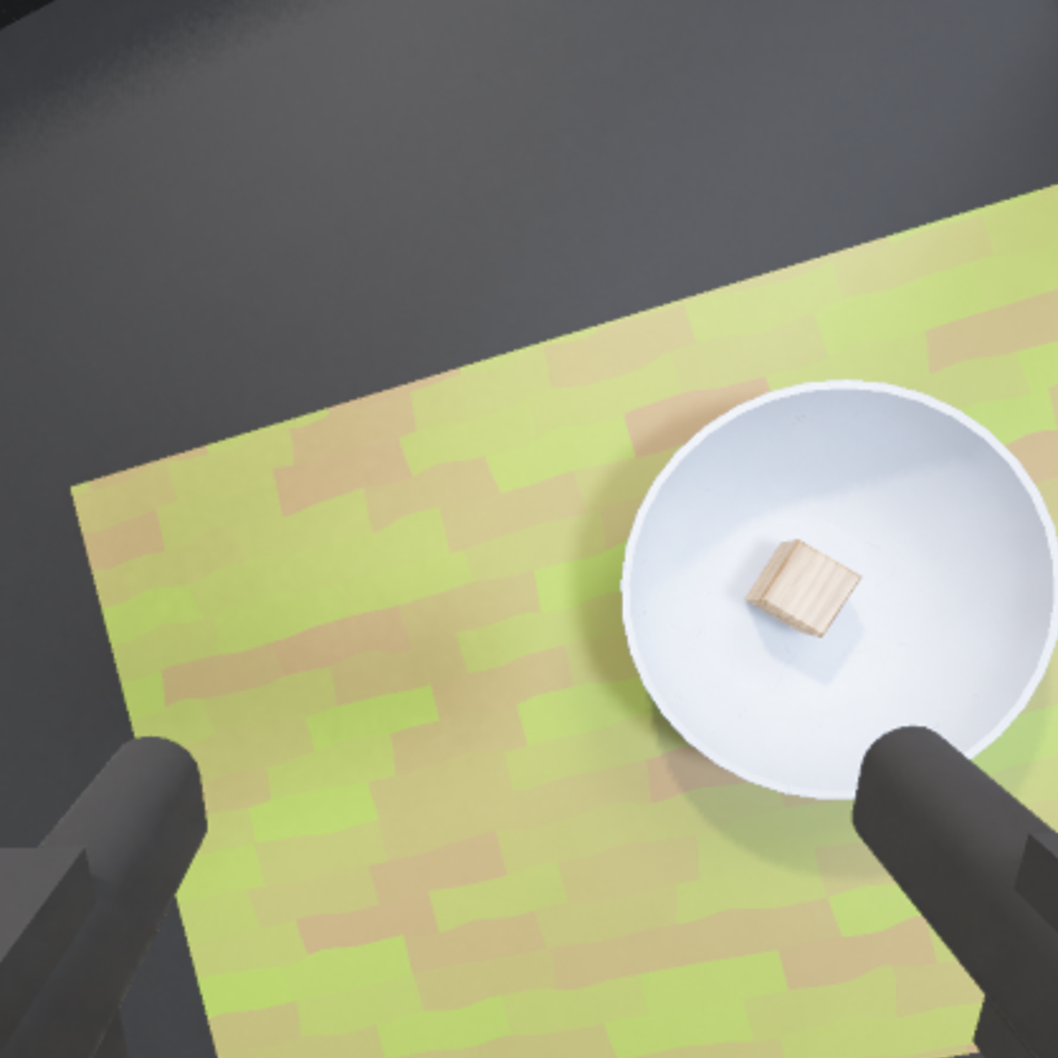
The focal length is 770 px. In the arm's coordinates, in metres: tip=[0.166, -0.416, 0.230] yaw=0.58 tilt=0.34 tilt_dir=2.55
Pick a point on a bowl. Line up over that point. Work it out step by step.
Bowl: at (914, 608)
Going straight down, the gripper lands at: (556, 655)
Gap right in the image ≈ 0.154 m
Gap up in the image ≈ 0.021 m
Image right, in the arm's axes = (cos(yaw), sin(yaw)) = (cos(0.58), sin(0.58)) = (0.836, 0.548)
Image up, in the arm's axes = (-sin(yaw), cos(yaw)) = (-0.548, 0.836)
Move = gap right × image right + gap up × image up = 0.154 × (0.836, 0.548) + 0.021 × (-0.548, 0.836) = (0.117, 0.102) m
New position = tip + move = (0.166, -0.416) + (0.117, 0.102) = (0.283, -0.314) m
Length of the move = √(0.117² + 0.102²) = 0.155 m
Lined up before the move (within 0.02 m)? 0.155 ≥ 0.02, so no
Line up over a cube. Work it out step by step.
Cube: at (803, 588)
Going straight down, the gripper lands at: (556, 655)
Gap right in the image ≈ 0.100 m
Gap up in the image ≈ 0.030 m
Image right, in the arm's axes = (cos(yaw), sin(yaw)) = (cos(0.58), sin(0.58)) = (0.836, 0.548)
Image up, in the arm's axes = (-sin(yaw), cos(yaw)) = (-0.548, 0.836)
Move = gap right × image right + gap up × image up = 0.100 × (0.836, 0.548) + 0.030 × (-0.548, 0.836) = (0.067, 0.080) m
New position = tip + move = (0.166, -0.416) + (0.067, 0.080) = (0.233, -0.336) m
Length of the move = √(0.067² + 0.080²) = 0.104 m
Lined up before the move (within 0.02 m)? 0.104 ≥ 0.02, so no
